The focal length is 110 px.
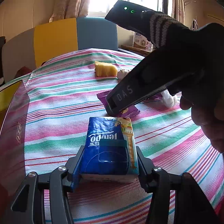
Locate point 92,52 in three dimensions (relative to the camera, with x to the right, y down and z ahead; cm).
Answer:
(-7.5, -24.0, 37.7)

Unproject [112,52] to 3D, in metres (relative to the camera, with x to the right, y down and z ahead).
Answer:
(0.005, -0.265, 0.423)

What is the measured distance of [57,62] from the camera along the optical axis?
345mm

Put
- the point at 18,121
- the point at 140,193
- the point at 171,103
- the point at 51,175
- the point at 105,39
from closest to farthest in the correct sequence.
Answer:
the point at 51,175 → the point at 140,193 → the point at 18,121 → the point at 171,103 → the point at 105,39

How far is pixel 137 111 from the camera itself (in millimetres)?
170

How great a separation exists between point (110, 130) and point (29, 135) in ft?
0.410

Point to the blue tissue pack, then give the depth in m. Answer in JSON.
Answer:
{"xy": [110, 146], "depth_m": 0.095}

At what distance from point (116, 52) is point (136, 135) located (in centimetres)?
42.5

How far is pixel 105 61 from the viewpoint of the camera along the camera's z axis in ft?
1.250

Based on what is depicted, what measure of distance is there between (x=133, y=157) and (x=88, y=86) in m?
0.204

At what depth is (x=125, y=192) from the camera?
83mm

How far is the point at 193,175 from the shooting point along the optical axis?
0.090 metres

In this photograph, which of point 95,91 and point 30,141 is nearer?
point 30,141

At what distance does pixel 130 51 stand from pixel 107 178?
116.9 centimetres

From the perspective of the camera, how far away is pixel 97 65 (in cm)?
28.2

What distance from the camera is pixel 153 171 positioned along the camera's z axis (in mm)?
69

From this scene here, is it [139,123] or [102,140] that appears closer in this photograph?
[102,140]

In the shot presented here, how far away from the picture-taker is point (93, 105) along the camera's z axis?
7.48 inches
